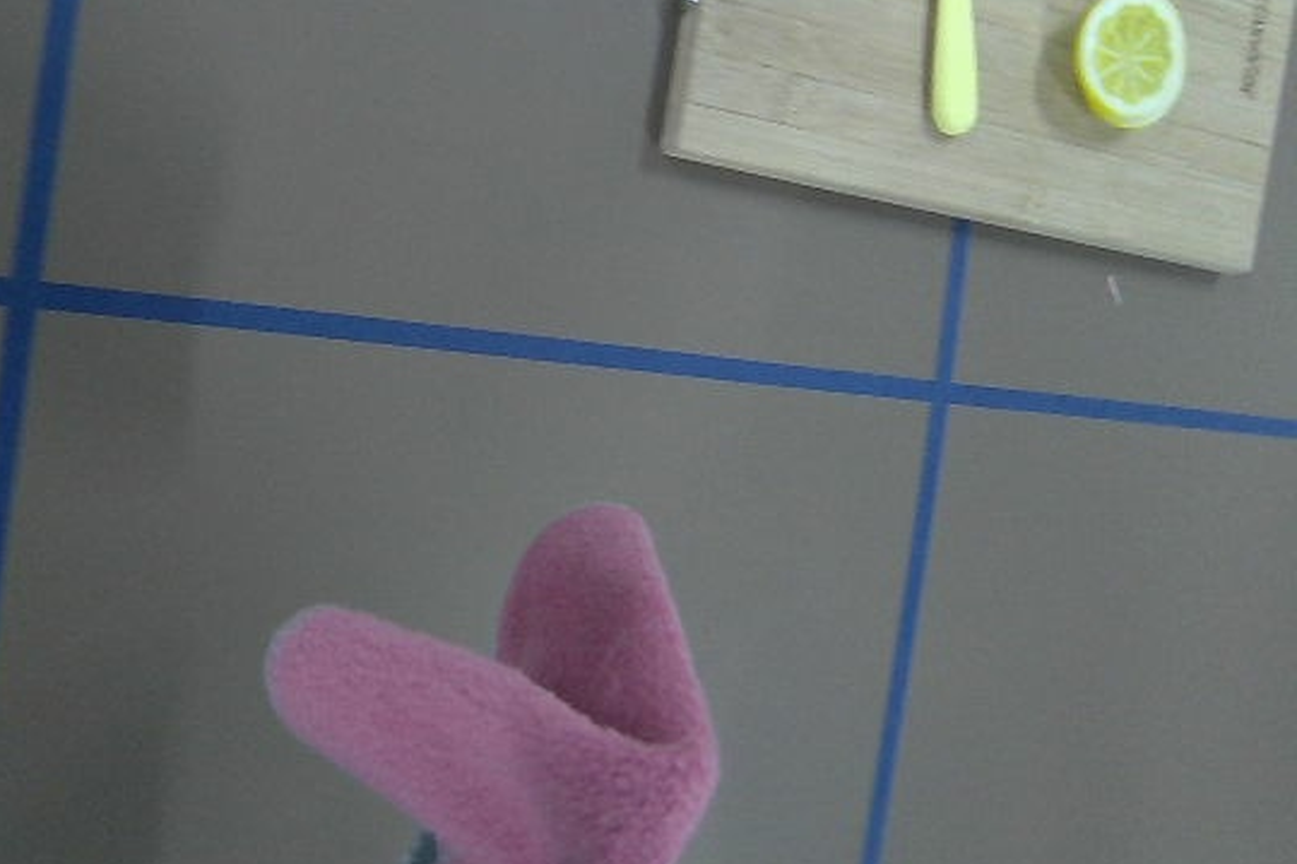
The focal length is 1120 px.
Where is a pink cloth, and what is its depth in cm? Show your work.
Pixel: (561, 759)
Edge pixels: (386, 794), (696, 680)
Apparent span = √((696 − 386)² + (794 − 680)²) = 330 px
Real span ≈ 4.8 cm
Depth = focal length × real span / apparent span = 1120 × 4.8 / 330 = 16.3 cm
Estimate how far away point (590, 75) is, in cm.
46.5
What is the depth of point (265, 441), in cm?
43.1
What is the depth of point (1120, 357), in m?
0.561
